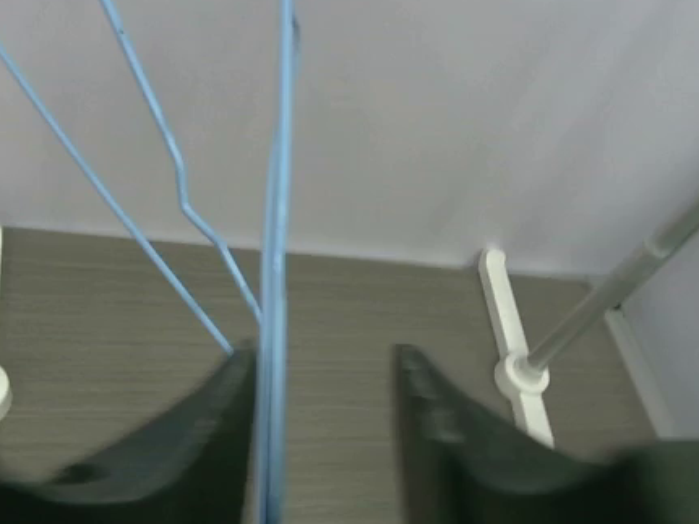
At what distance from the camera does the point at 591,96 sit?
66.5 centimetres

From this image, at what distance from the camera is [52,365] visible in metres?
0.585

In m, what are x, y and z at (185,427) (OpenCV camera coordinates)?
(-0.024, 0.024, 0.093)

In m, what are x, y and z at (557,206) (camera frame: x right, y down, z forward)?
(0.260, -0.069, 0.801)

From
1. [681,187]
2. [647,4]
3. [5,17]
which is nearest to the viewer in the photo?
[5,17]

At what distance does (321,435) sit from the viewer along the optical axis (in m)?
0.630

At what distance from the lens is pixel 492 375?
0.748 metres

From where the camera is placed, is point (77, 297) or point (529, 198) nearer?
point (77, 297)

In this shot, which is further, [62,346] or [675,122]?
[675,122]

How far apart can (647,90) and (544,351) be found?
297 millimetres

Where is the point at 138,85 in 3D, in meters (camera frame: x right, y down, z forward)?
(-0.187, -0.156, 0.565)

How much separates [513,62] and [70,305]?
19.47 inches

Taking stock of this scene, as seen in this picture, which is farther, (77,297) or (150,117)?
(77,297)

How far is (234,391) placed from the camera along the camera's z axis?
4.38 inches

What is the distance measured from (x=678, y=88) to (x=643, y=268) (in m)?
0.234

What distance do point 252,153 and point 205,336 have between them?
0.637 feet

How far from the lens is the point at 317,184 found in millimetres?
699

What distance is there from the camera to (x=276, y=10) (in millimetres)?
532

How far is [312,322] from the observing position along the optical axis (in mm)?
714

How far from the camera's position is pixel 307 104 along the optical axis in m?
0.611

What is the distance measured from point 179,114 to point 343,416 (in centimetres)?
33.7

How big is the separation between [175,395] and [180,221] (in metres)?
0.202

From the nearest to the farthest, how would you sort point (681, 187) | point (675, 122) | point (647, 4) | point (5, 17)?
point (5, 17) < point (647, 4) < point (675, 122) < point (681, 187)
